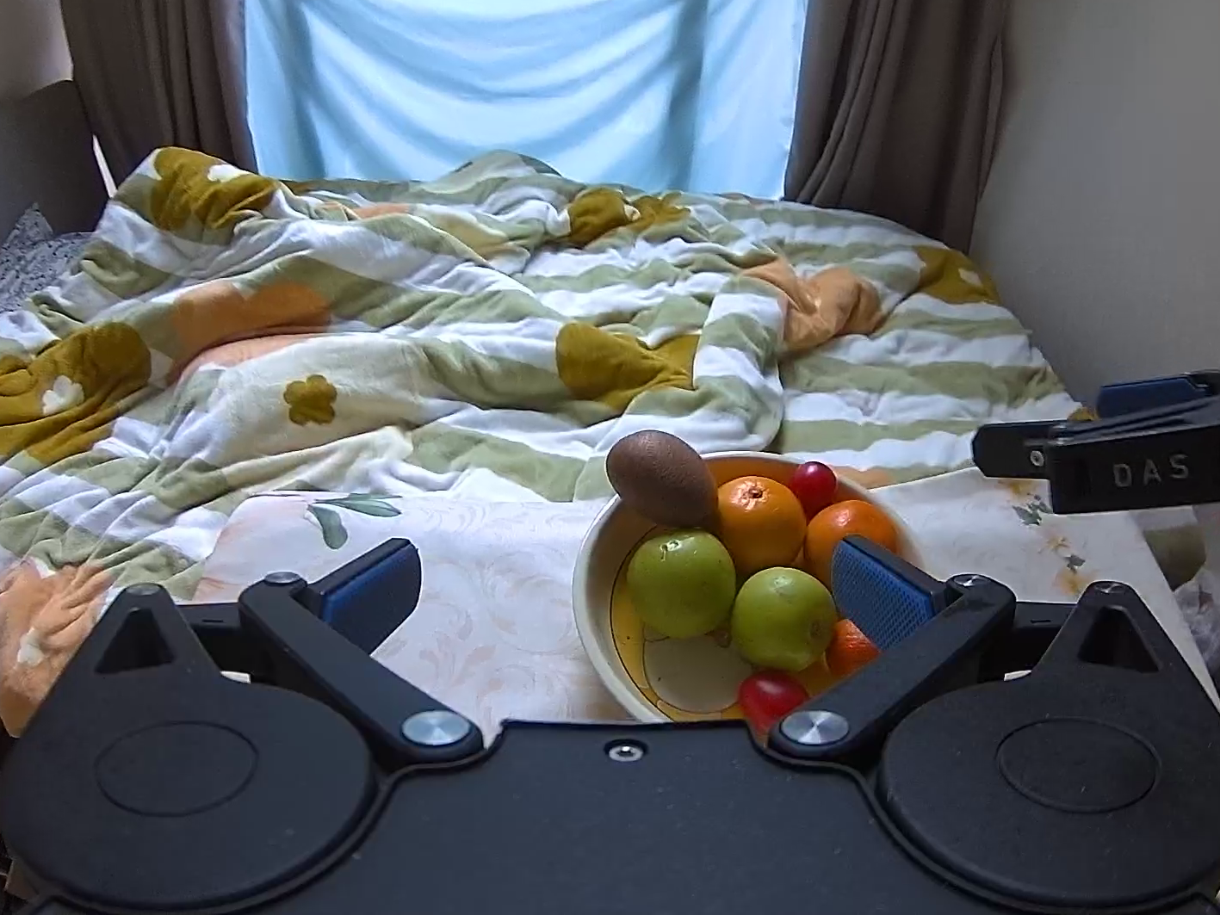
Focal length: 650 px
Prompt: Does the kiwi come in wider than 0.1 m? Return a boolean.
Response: false

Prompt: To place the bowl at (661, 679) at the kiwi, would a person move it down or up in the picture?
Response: up

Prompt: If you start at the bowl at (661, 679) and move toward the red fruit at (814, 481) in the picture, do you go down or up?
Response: up

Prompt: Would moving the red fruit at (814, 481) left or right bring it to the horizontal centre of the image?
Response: left

